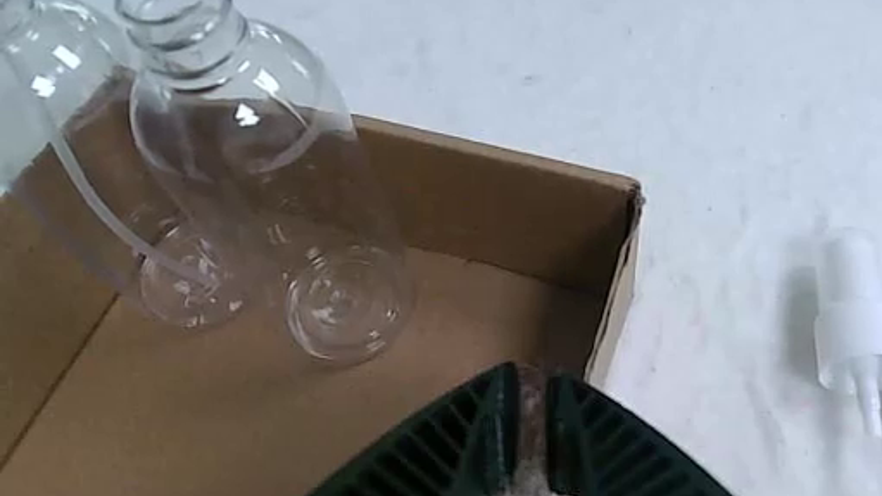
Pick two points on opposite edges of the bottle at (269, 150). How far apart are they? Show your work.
Real span ≈ 4.2 cm
Endpoints: (191, 215), (339, 93)
Span in pixels = √((339 − 191)² + (215 − 93)²) = 192 px
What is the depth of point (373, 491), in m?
0.105
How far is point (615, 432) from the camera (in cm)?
11.9
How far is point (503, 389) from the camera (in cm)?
13.5
